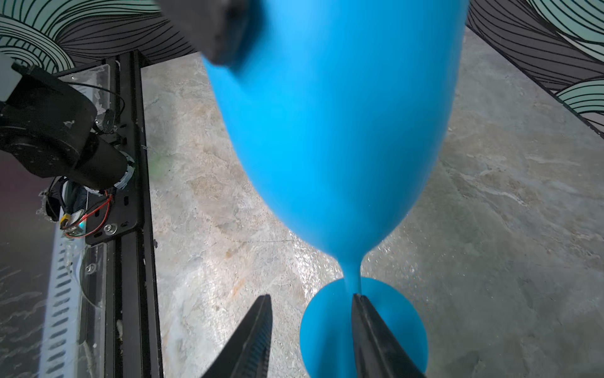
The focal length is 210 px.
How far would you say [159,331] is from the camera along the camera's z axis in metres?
0.255

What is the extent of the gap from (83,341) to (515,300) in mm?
518

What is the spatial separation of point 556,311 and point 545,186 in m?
0.168

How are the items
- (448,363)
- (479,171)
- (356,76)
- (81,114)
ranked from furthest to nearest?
(479,171)
(81,114)
(448,363)
(356,76)

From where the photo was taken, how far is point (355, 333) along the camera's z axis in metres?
0.088

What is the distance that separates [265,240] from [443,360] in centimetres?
24.6

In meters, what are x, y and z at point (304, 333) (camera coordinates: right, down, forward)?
(-0.002, 0.080, 0.125)

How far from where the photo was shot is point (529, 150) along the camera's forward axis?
352mm

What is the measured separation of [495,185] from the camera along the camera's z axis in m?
0.325

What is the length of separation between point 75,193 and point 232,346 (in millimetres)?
424

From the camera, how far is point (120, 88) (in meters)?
0.441

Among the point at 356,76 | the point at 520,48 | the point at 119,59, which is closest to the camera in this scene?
the point at 356,76

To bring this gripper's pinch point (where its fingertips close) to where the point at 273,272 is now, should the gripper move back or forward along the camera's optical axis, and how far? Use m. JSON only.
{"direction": "forward", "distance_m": 0.182}

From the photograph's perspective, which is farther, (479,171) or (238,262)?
(479,171)

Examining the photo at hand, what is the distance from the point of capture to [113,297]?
267 millimetres

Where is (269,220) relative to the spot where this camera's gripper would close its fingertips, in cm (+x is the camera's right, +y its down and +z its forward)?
(-5.5, -0.5, 21.2)

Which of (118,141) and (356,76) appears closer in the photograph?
(356,76)

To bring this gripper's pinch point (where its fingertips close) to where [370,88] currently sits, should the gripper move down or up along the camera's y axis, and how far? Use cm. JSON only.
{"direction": "up", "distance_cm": 7.3}

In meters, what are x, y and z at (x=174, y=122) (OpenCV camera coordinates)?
(-0.248, -0.112, 0.394)

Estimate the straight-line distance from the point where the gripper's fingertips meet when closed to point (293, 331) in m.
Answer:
0.189

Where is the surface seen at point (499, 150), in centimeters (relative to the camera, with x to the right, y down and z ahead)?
(31.9, -5.7, 35.2)

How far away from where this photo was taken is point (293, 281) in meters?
0.273

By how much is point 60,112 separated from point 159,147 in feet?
0.434

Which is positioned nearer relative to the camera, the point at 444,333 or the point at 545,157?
the point at 444,333

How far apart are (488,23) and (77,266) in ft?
2.762

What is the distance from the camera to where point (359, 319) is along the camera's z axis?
7.9cm

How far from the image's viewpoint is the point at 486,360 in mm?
236
